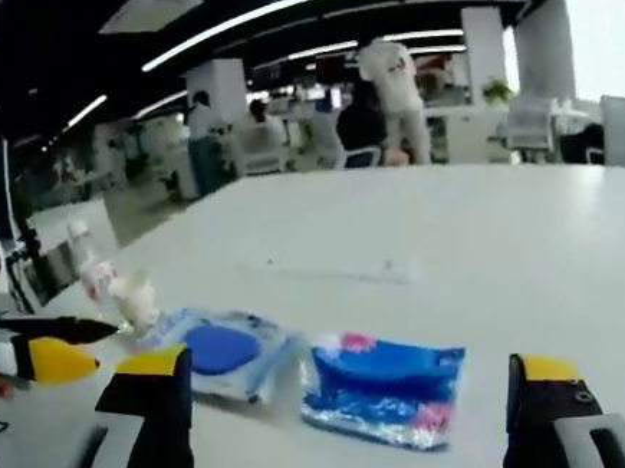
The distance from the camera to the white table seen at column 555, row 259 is 33 centimeters.
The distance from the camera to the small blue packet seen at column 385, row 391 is 22 centimeters.
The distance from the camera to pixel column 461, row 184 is 68 centimeters.
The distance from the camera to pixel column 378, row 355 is 27 centimeters.
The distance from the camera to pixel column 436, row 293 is 35 centimeters.
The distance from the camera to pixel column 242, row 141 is 315 centimeters.
